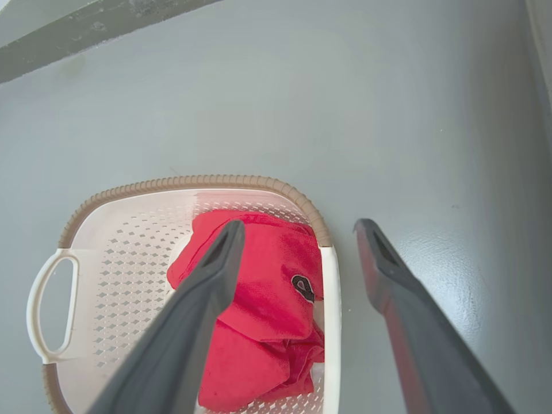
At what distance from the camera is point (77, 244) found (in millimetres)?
304

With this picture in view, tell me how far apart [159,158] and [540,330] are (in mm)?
518

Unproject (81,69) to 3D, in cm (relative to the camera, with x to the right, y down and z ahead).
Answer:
(-41.0, -29.1, 59.9)

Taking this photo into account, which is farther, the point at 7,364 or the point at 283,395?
the point at 7,364

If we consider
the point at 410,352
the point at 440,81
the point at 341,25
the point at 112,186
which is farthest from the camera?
the point at 112,186

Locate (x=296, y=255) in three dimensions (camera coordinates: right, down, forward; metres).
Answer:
(0.020, 0.045, 0.256)

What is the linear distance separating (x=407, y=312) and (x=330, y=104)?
0.336m

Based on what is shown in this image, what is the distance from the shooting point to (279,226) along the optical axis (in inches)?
10.28

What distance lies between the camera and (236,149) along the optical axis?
40.4cm

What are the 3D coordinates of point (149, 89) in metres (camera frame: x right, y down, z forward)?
(-0.223, -0.206, 0.502)

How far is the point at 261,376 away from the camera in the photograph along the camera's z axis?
0.835ft

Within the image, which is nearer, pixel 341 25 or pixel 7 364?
pixel 341 25

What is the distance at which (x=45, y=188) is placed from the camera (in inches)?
22.04

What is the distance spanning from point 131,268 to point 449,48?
468 millimetres

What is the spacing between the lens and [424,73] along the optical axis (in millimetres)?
323

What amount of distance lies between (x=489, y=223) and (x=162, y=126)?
1.549 ft

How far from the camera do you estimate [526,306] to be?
24.5 centimetres

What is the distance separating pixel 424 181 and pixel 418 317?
27.4 centimetres

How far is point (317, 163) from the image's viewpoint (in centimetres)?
35.1

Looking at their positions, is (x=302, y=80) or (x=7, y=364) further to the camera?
(x=7, y=364)

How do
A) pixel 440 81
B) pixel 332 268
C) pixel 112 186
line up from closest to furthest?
pixel 332 268, pixel 440 81, pixel 112 186

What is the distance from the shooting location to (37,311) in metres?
0.275

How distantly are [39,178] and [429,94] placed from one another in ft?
2.324
